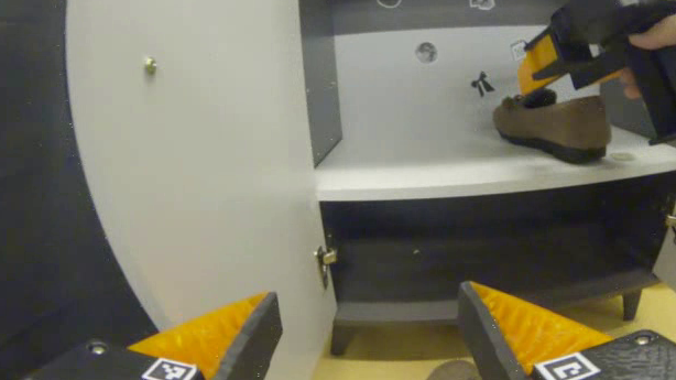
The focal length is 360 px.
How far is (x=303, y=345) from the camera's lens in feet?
1.059

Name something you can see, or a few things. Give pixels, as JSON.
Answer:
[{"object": "brown fuzzy shoe", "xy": [557, 122]}]

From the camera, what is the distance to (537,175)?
32.9cm

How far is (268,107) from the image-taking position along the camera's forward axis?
24.9 cm

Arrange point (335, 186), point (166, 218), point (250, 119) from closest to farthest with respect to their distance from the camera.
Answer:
point (166, 218) < point (250, 119) < point (335, 186)

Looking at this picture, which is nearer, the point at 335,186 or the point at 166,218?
the point at 166,218

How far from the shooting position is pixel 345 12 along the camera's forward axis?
1.705 feet

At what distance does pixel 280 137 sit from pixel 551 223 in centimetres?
52.3

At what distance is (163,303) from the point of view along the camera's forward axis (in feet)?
0.475

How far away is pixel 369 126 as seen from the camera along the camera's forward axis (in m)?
0.600

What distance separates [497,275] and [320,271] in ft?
0.833

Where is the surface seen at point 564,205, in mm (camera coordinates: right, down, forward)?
(422, 56, 571)

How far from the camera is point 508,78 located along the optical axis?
20.18 inches

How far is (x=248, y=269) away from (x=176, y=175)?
0.323ft

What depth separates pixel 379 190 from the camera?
367 mm

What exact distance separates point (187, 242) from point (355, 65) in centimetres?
48.7

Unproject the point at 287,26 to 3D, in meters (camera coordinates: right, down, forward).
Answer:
(-0.046, -0.159, 0.274)

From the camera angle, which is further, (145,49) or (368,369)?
(368,369)
